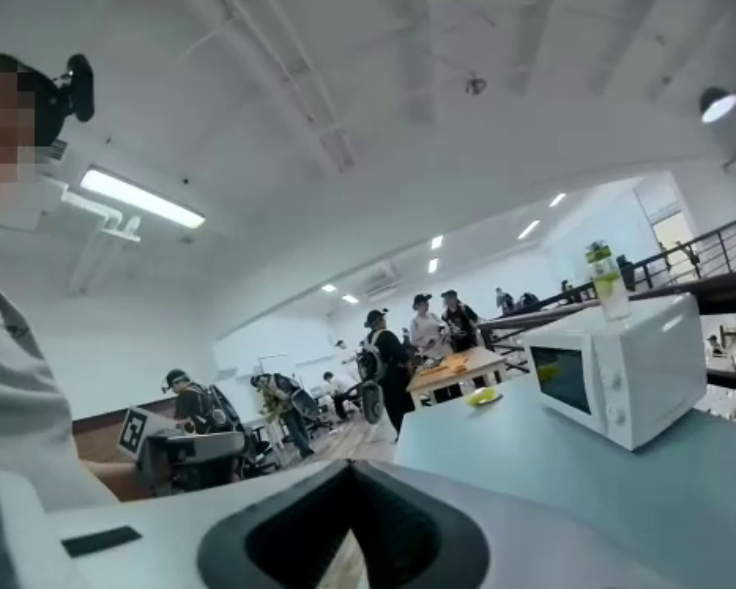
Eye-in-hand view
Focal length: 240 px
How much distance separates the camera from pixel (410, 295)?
approximately 553 cm
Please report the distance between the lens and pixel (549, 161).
approximately 247 cm
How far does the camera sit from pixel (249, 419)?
approximately 289 cm
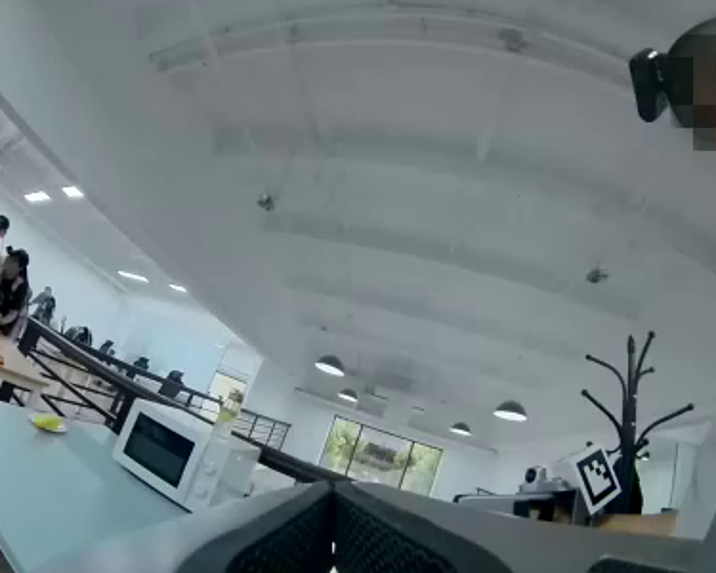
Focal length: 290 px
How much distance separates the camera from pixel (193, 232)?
approximately 305 cm
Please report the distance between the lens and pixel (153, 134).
approximately 221 cm
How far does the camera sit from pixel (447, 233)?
approximately 320 cm
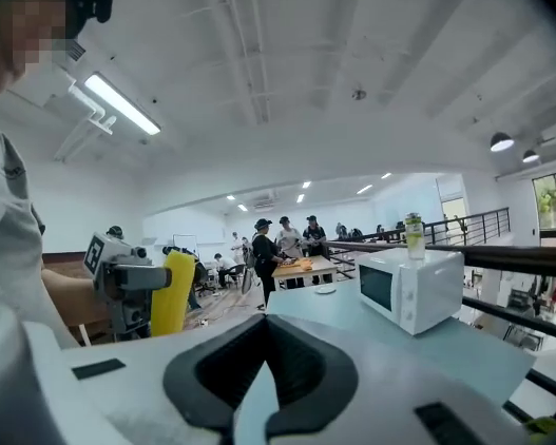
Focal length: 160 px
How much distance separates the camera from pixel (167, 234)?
approximately 323 cm
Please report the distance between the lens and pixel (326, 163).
approximately 267 cm
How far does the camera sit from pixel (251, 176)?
approximately 264 cm
